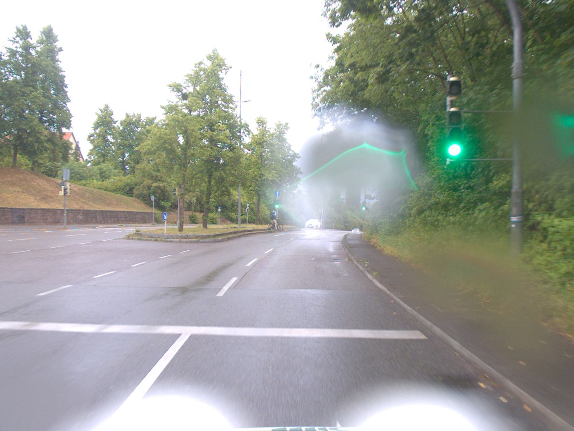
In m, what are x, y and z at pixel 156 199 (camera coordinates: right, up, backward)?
(-15.90, 1.91, -70.72)

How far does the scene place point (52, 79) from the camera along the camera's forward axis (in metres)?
54.4

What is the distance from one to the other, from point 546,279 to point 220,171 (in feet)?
99.2

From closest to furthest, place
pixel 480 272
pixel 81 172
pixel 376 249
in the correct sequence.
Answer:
pixel 480 272, pixel 376 249, pixel 81 172

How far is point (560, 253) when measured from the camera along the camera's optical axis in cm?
949

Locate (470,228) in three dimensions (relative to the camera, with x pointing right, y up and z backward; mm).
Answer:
(4222, -274, -13292)

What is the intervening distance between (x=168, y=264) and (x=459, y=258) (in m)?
8.47

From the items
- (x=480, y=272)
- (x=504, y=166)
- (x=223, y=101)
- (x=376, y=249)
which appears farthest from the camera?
(x=223, y=101)

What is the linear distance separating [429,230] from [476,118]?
6699mm

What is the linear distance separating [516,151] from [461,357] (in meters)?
5.63

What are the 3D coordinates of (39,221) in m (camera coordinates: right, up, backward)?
(-18.65, -0.46, -43.64)

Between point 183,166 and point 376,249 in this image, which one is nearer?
point 376,249

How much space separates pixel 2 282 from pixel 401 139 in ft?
57.6

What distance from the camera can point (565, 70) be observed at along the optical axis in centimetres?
948

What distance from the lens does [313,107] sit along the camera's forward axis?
26.7 metres

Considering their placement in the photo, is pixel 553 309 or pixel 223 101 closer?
pixel 553 309

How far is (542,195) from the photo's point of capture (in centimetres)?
1077

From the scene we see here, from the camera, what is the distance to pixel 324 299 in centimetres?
1056

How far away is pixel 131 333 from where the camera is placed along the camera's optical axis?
7328 millimetres

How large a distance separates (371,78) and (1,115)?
2079 inches

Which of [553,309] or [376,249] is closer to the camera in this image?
[553,309]

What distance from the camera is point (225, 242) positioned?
3070 centimetres

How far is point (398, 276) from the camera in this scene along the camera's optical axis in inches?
520
